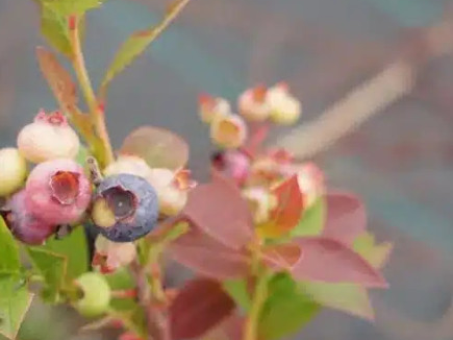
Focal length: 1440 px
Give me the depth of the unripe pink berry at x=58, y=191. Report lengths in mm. 241 mm
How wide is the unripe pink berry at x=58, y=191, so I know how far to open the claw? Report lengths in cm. 1.1 cm
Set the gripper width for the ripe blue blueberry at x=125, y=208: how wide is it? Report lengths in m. 0.012 m
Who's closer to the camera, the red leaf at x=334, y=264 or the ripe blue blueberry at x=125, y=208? the ripe blue blueberry
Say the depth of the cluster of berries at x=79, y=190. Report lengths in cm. 24.2 cm
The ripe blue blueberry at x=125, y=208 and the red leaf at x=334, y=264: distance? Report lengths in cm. 5.5 cm
